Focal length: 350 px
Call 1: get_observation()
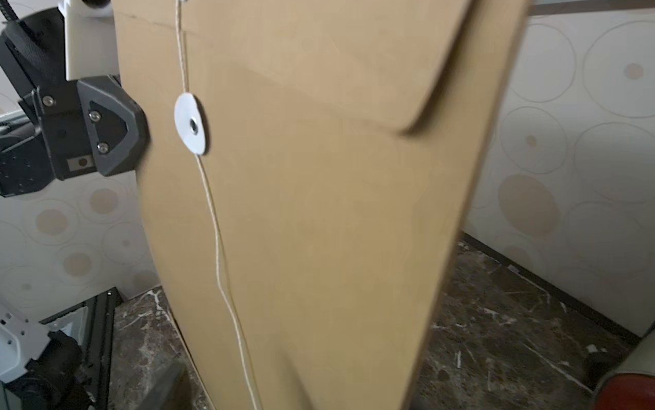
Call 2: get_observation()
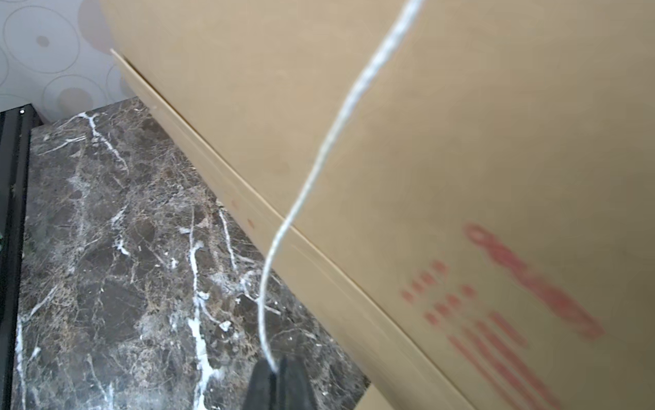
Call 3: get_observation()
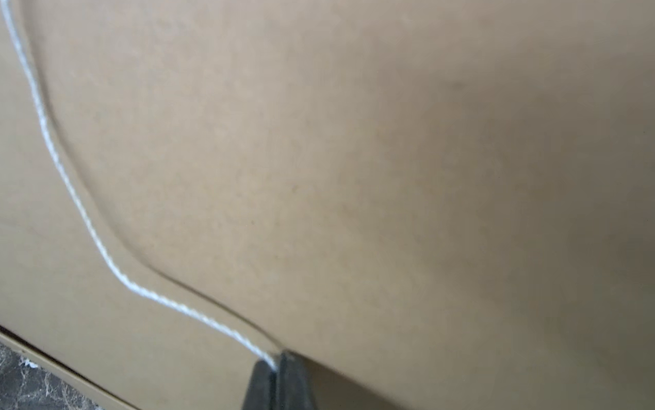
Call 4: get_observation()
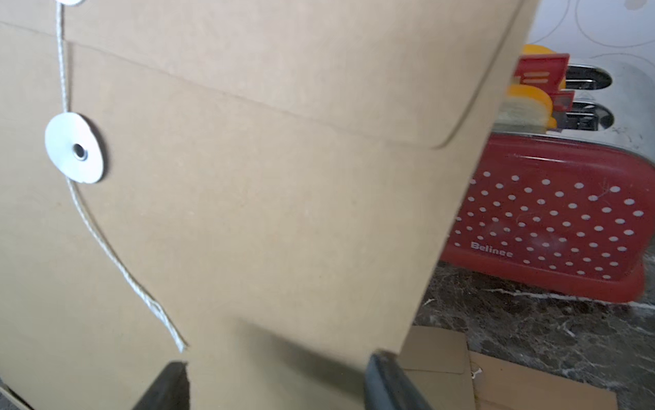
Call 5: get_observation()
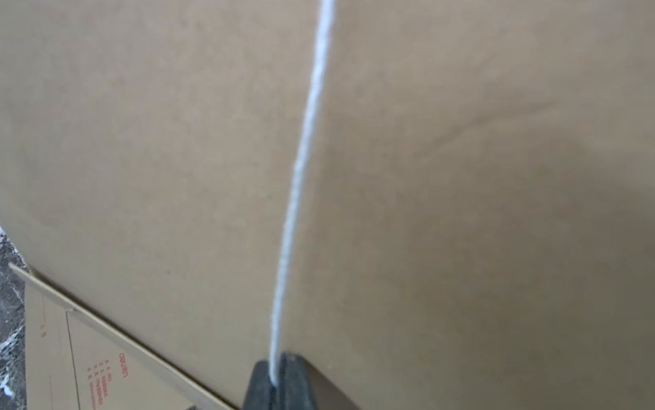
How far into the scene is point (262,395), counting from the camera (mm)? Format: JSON {"result_mm": 79}
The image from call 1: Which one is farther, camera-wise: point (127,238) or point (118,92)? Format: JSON {"result": "point (127,238)"}
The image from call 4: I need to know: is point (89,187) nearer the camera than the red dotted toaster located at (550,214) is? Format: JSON {"result": true}
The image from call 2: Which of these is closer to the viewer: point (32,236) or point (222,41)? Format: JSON {"result": "point (222,41)"}
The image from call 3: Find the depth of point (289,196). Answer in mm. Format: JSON {"result_mm": 64}
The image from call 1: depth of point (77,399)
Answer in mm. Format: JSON {"result_mm": 507}
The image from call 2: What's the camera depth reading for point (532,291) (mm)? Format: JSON {"result_mm": 69}
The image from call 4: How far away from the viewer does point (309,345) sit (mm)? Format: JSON {"result_mm": 100}
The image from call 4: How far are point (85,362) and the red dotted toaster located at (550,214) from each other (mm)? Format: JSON {"result_mm": 406}
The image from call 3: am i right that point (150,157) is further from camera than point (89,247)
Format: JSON {"result": false}
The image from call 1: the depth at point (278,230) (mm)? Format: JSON {"result_mm": 93}
